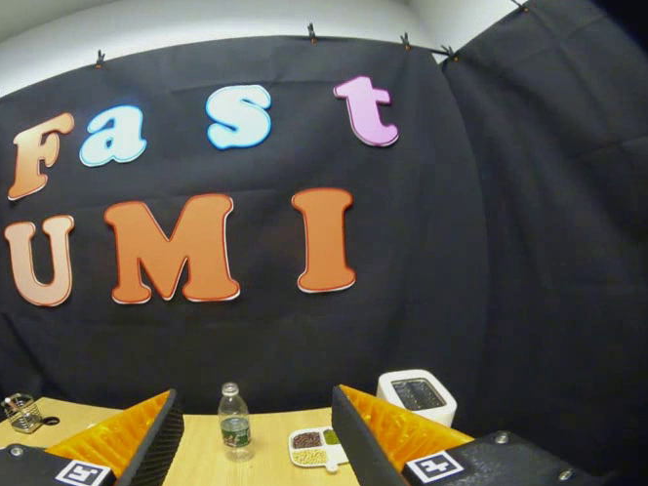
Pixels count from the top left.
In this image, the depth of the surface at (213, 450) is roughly 51.0 cm.
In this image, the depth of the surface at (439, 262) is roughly 90.1 cm.
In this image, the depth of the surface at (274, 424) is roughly 64.1 cm.
